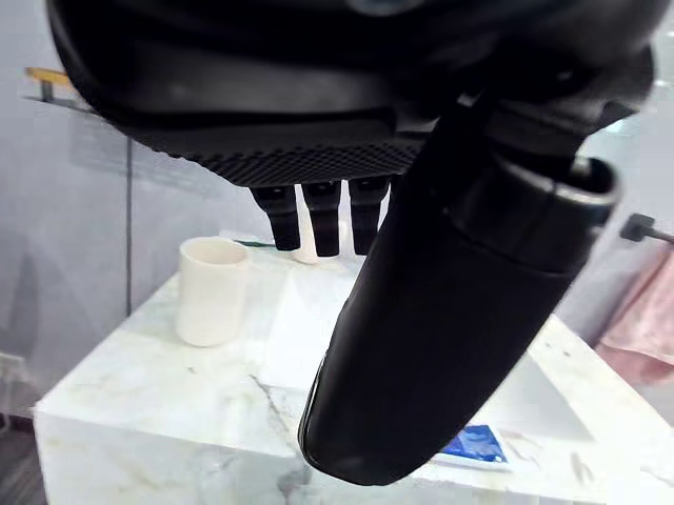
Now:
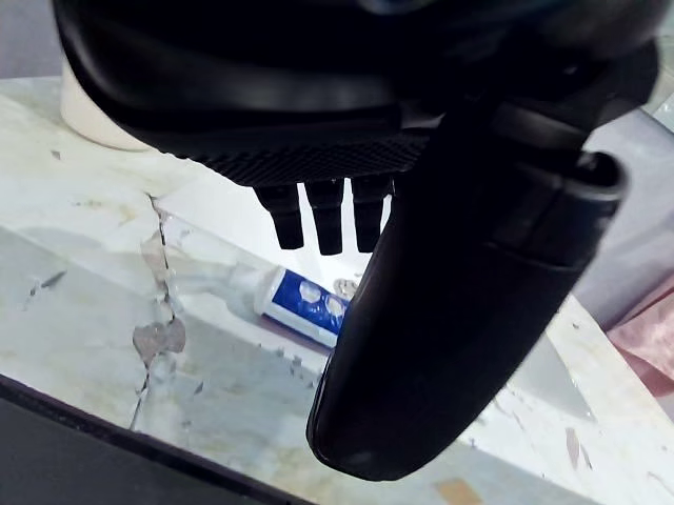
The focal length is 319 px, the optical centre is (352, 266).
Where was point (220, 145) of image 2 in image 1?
on the gripper
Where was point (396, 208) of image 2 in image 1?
on the gripper
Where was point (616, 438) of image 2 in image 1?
[623, 444]
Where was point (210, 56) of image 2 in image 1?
on the gripper
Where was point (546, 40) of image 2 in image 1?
on the gripper
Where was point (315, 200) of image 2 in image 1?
on the gripper
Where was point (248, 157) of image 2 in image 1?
on the gripper
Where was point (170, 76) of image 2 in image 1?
on the gripper
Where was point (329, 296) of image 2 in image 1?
hidden
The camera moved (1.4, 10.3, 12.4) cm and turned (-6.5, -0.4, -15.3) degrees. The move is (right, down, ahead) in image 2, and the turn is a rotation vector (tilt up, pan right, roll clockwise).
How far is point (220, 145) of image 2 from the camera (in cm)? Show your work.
Same point in image 1: it moves with the camera, so can't triangulate
Estimated depth ≈ 7.2 cm
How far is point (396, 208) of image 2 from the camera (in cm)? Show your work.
Same point in image 1: it moves with the camera, so can't triangulate
Estimated depth ≈ 6.2 cm
